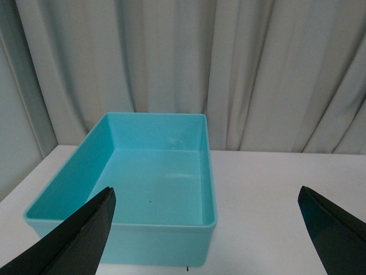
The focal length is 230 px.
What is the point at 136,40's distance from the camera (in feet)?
1.538

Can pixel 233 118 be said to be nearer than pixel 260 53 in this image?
No

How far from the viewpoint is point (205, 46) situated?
46.4 cm

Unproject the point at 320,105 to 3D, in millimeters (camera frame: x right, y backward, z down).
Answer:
(316, -520, -81)

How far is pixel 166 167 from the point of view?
0.525m

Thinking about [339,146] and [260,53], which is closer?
[260,53]

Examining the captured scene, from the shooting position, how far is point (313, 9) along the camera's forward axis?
402mm

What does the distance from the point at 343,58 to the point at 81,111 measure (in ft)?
1.959

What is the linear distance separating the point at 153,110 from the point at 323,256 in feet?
1.592

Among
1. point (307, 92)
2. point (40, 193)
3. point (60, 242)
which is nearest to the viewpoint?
point (60, 242)

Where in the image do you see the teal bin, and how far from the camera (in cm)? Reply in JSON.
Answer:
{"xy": [126, 246], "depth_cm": 29.3}

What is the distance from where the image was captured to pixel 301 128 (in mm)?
553

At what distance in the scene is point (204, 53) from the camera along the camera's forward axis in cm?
47.0

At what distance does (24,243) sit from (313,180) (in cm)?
56.7

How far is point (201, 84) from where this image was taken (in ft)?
1.647

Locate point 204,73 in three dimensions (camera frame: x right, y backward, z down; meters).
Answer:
(0.046, -0.492, -0.146)

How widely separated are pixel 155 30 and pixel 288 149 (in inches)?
16.82

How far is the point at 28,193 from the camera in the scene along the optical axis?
1.522ft
